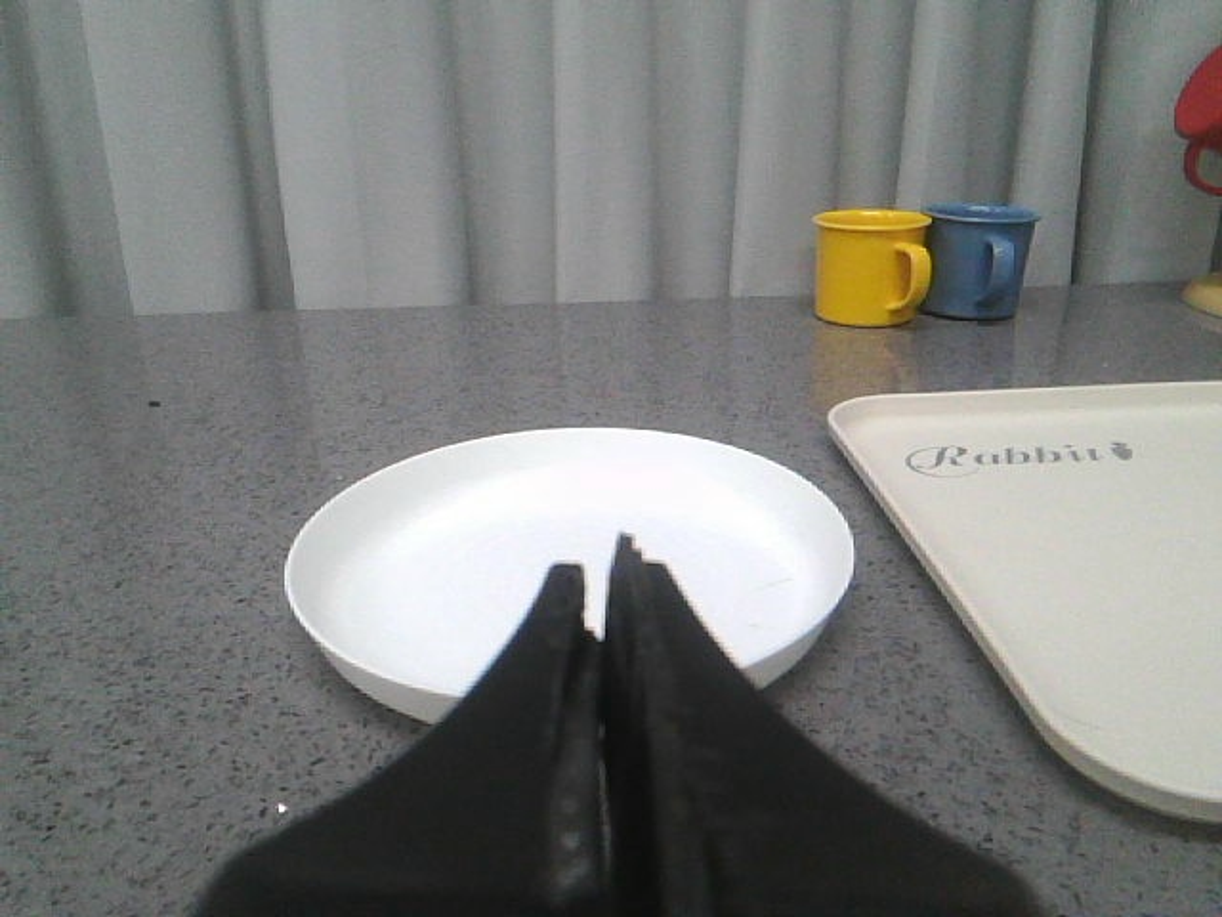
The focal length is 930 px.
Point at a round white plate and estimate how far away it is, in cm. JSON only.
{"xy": [569, 545], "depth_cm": 35.3}
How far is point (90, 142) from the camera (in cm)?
68.0
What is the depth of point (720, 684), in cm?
8.7
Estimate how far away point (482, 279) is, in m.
0.73
